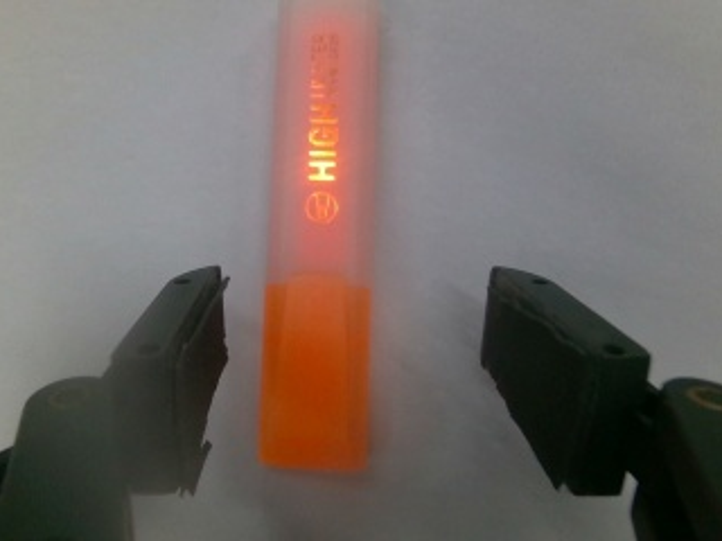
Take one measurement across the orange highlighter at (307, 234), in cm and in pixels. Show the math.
Real size ≈ 2.4 cm
Edges: (270, 233), (369, 236)
Size in pixels = sqrt((369 - 270)^2 + (236 - 233)^2) = 99 px
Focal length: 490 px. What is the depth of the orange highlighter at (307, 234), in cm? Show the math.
Distance = focal length * real size / size in pixels = 490 * 2.4 / 99 = 11.9 cm
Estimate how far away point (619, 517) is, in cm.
10.4
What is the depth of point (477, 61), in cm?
12.7
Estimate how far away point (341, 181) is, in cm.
11.0
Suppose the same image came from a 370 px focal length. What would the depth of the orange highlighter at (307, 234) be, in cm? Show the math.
Distance = focal length * real size / size in pixels = 370 * 2.4 / 99 = 9.0 cm
